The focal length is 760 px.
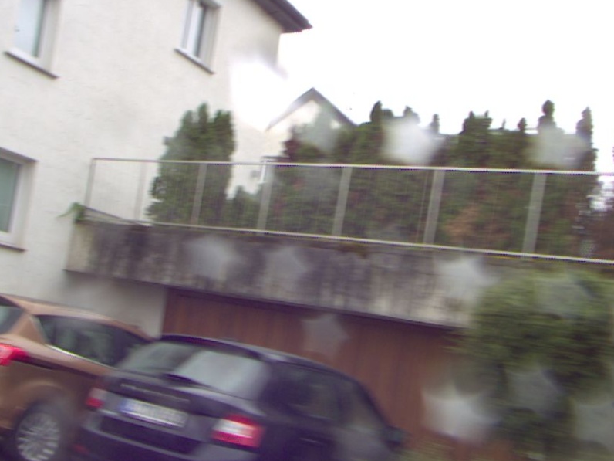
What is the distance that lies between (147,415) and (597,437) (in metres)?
3.35

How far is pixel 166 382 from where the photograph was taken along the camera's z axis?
5.11m

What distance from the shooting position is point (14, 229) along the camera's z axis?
1154 centimetres

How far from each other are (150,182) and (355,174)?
15.0 feet

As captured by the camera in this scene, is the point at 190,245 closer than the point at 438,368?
No

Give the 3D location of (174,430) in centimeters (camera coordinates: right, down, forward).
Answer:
(-90, 130, 501)

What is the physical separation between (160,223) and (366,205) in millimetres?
3122

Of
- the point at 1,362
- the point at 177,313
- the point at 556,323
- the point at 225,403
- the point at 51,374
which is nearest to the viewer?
the point at 225,403

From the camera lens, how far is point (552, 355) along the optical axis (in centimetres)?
564

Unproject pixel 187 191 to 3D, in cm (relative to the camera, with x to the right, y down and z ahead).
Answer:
(-192, -59, 1222)

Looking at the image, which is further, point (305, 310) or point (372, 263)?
point (305, 310)

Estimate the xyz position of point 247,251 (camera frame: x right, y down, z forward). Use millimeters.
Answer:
(-834, 285, 10428)

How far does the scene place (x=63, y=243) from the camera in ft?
39.8

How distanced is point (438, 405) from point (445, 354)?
0.61m

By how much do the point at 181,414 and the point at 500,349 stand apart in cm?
248

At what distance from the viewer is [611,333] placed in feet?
18.1

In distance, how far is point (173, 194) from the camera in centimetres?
1234

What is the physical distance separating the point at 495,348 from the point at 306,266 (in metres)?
4.34

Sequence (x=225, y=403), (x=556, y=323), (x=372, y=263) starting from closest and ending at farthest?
(x=225, y=403) → (x=556, y=323) → (x=372, y=263)

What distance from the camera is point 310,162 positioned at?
37.3 ft

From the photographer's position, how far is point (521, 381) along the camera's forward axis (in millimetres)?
5790

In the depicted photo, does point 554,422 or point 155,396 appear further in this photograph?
point 554,422

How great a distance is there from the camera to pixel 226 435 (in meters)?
4.84
